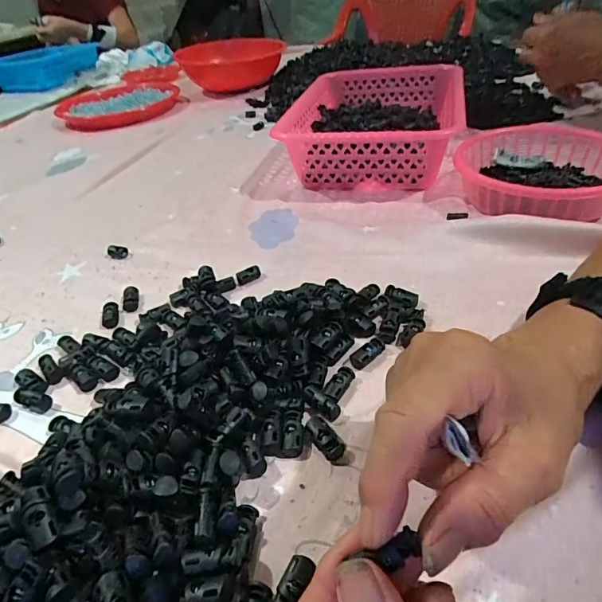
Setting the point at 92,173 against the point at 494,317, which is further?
the point at 92,173

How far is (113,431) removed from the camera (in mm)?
259

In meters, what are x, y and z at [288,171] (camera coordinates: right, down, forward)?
(-0.017, -0.175, 0.604)

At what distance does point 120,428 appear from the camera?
258 mm

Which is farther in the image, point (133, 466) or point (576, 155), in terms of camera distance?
point (576, 155)

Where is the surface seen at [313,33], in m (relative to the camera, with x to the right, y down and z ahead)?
(0.060, -1.292, 2.157)

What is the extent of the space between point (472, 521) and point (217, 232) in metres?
0.392

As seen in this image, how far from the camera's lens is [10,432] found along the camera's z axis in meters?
0.306

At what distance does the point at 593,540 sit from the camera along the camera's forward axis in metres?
0.217

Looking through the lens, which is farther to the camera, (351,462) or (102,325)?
(102,325)

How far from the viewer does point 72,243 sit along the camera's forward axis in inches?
20.00

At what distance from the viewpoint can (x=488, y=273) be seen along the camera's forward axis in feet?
1.266

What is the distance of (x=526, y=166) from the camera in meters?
0.502

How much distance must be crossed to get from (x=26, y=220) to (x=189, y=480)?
0.476 m

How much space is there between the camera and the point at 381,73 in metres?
0.684

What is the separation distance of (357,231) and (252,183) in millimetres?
189

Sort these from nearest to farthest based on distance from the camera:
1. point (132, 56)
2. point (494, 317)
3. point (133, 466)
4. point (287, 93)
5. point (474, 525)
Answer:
point (474, 525), point (133, 466), point (494, 317), point (287, 93), point (132, 56)

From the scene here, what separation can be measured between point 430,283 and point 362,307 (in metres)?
0.071

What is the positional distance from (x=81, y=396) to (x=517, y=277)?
0.360m

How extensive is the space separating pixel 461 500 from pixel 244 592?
116mm

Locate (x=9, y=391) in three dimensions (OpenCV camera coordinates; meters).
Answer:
(-0.220, 0.068, 0.337)

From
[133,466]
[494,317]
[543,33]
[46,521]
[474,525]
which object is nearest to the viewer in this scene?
[474,525]

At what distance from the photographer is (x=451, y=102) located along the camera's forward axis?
63.0 centimetres
